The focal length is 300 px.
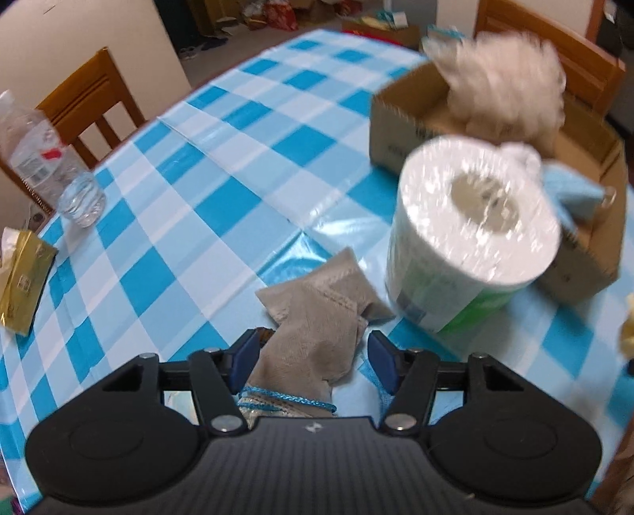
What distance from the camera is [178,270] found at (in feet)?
0.832

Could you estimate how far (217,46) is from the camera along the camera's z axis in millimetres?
2278

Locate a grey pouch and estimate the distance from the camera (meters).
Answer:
(317, 329), 0.188 meters

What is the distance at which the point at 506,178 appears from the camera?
0.141 metres

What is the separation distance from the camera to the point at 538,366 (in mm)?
176

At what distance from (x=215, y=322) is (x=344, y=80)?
0.359 meters

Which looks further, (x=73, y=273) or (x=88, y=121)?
(x=88, y=121)

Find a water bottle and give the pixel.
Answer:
(52,159)

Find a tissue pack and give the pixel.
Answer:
[24,277]

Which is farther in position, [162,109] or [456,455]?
[162,109]

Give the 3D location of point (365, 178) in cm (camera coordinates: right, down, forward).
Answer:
(5.0, -8.4, 27.3)

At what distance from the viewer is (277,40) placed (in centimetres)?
209.5

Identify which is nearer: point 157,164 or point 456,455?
point 456,455

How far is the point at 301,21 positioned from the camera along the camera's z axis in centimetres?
217.8

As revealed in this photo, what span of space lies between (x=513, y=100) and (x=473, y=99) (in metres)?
0.044

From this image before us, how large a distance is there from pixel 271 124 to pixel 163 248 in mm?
194

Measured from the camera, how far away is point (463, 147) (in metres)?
0.153

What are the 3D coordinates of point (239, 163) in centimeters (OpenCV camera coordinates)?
(-8.2, -11.2, 30.4)

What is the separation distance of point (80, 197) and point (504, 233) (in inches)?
16.29

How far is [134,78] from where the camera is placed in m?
1.277
